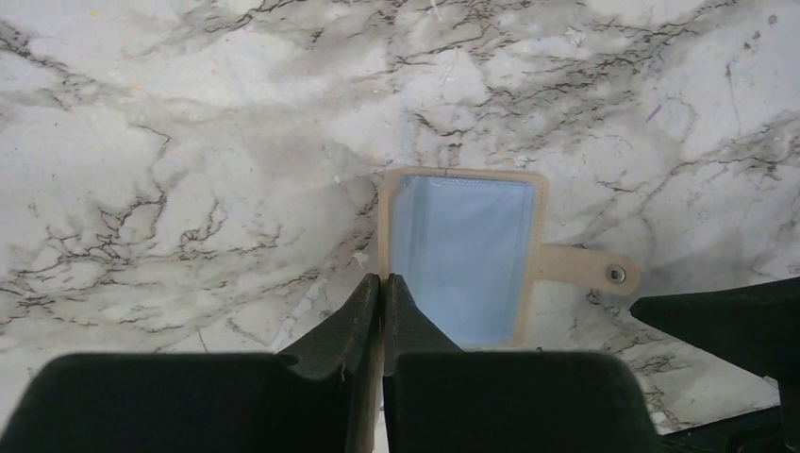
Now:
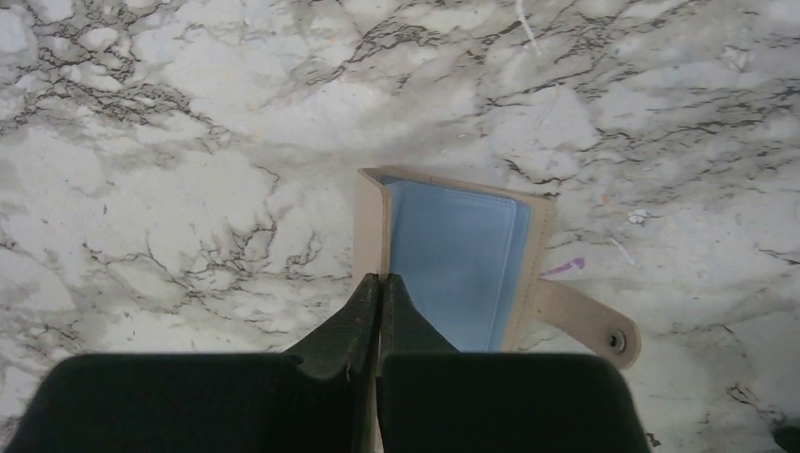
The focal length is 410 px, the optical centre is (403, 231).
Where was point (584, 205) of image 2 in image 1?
[481, 153]
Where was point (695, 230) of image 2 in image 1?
[559, 169]
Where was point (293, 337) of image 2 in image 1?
[192, 330]
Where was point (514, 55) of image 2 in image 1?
[420, 18]
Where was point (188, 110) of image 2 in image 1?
[26, 52]
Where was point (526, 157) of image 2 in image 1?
[434, 111]
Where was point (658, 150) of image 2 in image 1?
[531, 105]
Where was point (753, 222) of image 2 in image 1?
[593, 160]
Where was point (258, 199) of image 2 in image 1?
[141, 166]
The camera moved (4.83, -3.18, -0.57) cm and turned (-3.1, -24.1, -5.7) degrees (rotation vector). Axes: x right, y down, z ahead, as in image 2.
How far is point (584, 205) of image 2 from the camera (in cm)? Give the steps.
Same point in image 1: (481, 153)
Lens distortion: small
Corrected for the turn = (481, 153) rotated by (3.1, 24.1, 5.7) degrees = (702, 131)
Parallax in x = 702 - 584 = 118 px
Pixels from centre = 702 - 403 = 299 px
Depth = (focal length * move right - pixels from centre * move ahead) / parallax = (410 * 4.83 - 299 * (-0.57)) / 118 = (1980.3 - (-170.43)) / 118 = 2150.73 / 118 = 18.2 cm
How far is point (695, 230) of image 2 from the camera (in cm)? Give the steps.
Same point in image 1: (559, 169)
Lens distortion: small
Corrected for the turn = (559, 169) rotated by (3.1, 24.1, 5.7) degrees = (825, 153)
Parallax in x = 825 - 695 = 130 px
Pixels from centre = 825 - 403 = 422 px
Depth = (focal length * move right - pixels from centre * move ahead) / parallax = (410 * 4.83 - 422 * (-0.57)) / 130 = (1980.3 - (-240.54)) / 130 = 2220.84 / 130 = 17.1 cm
